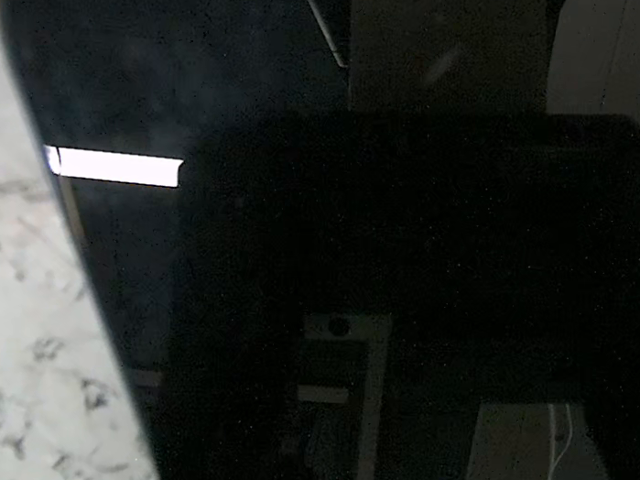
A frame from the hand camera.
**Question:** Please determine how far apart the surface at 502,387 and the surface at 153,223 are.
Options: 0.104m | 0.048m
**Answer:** 0.048m

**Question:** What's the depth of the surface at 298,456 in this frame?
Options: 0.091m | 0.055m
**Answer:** 0.091m

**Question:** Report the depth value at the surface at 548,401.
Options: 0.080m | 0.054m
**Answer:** 0.080m

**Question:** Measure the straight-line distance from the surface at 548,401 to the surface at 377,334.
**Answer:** 0.024m

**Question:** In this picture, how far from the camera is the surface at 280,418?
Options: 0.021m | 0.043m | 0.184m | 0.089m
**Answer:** 0.089m

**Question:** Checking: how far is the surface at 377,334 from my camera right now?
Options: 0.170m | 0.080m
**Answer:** 0.080m

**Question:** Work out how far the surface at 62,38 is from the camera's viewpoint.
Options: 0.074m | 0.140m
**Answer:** 0.074m

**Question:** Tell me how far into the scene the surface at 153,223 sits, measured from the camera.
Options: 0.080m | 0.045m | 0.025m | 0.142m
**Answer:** 0.080m

